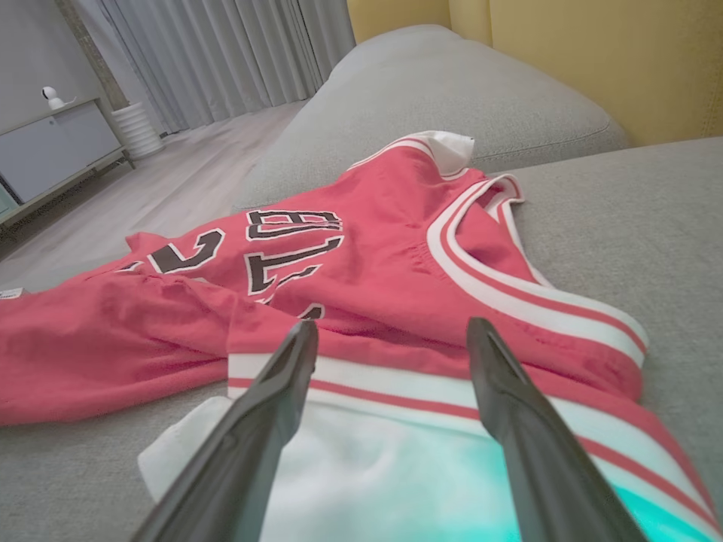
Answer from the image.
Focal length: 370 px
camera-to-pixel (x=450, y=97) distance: 577 millimetres
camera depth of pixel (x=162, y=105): 3636 millimetres
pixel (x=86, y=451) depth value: 156 millimetres
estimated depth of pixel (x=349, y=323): 153 millimetres
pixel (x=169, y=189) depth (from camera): 2071 millimetres
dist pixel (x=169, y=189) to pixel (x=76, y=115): 970 millimetres
